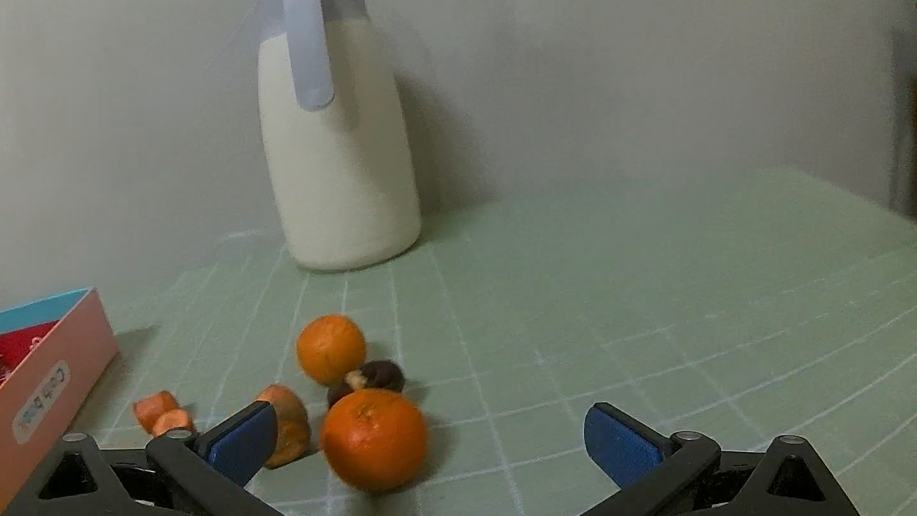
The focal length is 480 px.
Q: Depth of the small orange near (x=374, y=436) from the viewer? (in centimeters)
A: The small orange near (x=374, y=436) sits about 16.7cm away.
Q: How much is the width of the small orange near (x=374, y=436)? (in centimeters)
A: My estimate is 4.1cm.
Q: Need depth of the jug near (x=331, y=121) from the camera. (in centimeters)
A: Roughly 34.4cm from the viewpoint.
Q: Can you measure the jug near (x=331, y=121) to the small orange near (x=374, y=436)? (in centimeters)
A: My estimate is 26.1cm.
